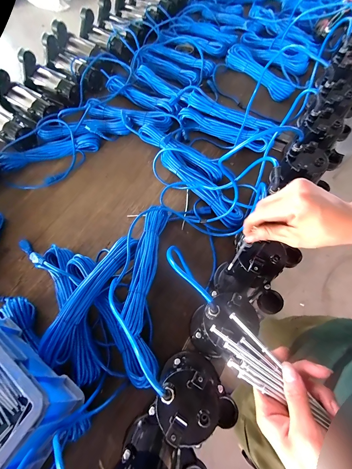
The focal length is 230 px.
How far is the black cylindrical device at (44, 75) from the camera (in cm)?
92.4
